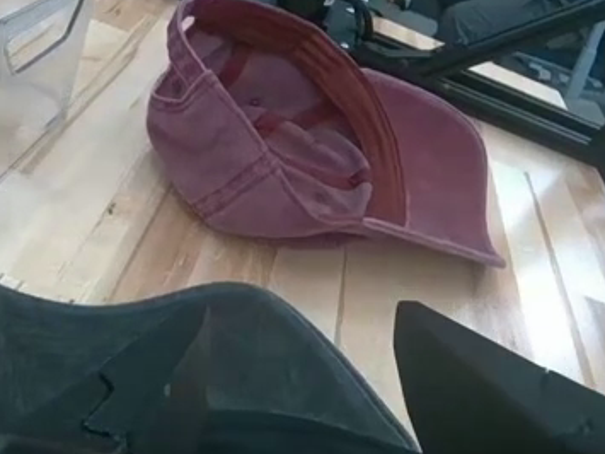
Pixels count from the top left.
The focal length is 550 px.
Is the maroon hat at 311,149 less than 0.8 metres from the gripper's fingertips?
Yep

